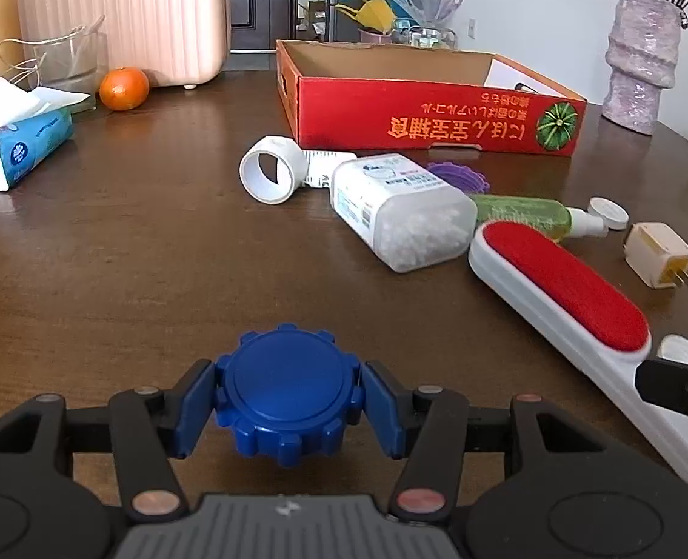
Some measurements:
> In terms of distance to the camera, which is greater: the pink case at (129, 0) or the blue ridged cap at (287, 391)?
It's the pink case.
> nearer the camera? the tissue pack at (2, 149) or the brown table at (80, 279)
Pretty sure it's the brown table.
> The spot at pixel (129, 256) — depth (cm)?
Roughly 27cm from the viewpoint.
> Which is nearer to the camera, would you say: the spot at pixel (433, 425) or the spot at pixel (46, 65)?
The spot at pixel (433, 425) is closest.
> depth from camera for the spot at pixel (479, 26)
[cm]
About 169cm from the camera.
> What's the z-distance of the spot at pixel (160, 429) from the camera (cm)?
About 9cm from the camera.
